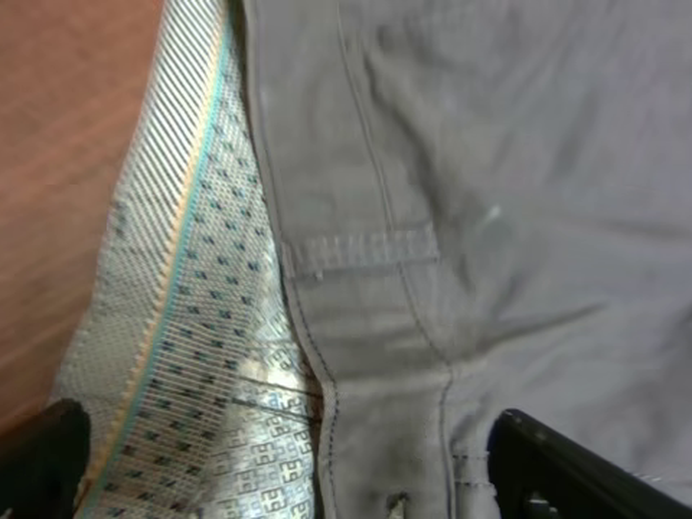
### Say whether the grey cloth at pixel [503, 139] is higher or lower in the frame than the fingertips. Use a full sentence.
In the frame, the grey cloth at pixel [503, 139] appears higher than the fingertips.

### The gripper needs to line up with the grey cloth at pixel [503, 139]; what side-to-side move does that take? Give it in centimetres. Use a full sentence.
To line the gripper up with the grey cloth at pixel [503, 139], it needs to move 8.0 centimetres to the right.

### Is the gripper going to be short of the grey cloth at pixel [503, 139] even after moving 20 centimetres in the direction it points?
nope

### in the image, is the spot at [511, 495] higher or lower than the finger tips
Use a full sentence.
The spot at [511, 495] is lower in the image.

